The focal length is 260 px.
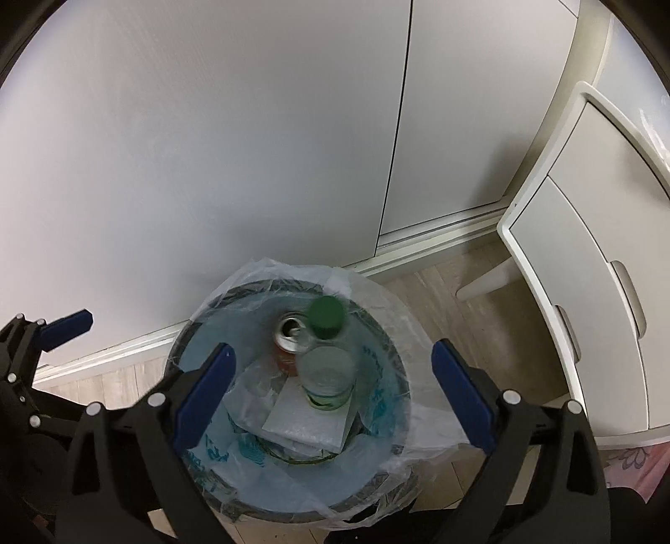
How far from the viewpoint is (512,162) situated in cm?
40.7

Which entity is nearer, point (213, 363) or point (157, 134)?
point (213, 363)

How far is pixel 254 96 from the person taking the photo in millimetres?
166

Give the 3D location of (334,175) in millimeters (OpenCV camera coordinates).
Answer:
(2, -117, 282)

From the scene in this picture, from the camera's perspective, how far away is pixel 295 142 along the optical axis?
22.5 cm

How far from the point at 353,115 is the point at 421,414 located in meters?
0.270

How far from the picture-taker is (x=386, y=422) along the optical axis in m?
0.196

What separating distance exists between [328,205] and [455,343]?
0.433 metres

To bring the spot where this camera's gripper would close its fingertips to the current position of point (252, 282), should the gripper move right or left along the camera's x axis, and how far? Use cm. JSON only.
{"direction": "left", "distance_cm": 7.6}

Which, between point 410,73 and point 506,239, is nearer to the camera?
point 410,73

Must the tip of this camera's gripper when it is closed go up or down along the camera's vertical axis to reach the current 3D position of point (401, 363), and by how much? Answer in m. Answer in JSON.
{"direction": "down", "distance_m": 0.031}

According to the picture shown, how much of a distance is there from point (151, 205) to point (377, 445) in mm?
315

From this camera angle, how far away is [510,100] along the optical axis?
263mm

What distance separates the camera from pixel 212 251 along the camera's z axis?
1.014ft

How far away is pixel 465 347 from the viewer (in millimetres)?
529

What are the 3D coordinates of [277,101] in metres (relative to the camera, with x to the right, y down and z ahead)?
(-0.047, -0.149, 0.178)

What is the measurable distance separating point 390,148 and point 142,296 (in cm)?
40.6

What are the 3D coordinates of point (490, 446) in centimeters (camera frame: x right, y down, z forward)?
(4.7, 5.0, 5.4)

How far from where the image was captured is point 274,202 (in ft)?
0.928

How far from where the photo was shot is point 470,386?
0.073 meters

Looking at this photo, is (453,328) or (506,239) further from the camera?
(453,328)

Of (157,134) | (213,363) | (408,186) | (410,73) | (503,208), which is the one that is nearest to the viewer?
(213,363)

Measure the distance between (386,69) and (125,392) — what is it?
0.805 meters

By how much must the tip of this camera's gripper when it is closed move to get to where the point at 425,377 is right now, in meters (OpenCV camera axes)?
(0.070, 0.040, 0.050)

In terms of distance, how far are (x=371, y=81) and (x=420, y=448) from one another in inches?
12.31

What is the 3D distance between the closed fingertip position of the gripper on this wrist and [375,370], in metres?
0.120

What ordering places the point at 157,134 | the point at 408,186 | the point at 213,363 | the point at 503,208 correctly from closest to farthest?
the point at 213,363
the point at 157,134
the point at 408,186
the point at 503,208
